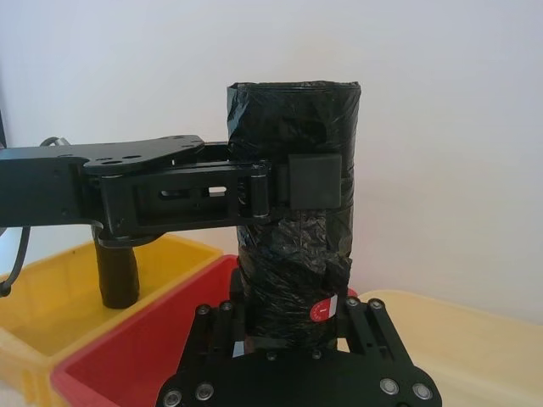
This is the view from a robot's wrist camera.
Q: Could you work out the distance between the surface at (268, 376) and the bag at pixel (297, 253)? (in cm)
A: 4.2 centimetres
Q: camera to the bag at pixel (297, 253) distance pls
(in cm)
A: 12.4 centimetres
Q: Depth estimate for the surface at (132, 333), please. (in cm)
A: 31.1 centimetres
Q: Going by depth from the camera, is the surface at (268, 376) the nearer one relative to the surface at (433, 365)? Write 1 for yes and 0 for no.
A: 1
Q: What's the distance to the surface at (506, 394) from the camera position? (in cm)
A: 33.2 centimetres
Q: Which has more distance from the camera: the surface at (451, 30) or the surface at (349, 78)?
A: the surface at (349, 78)
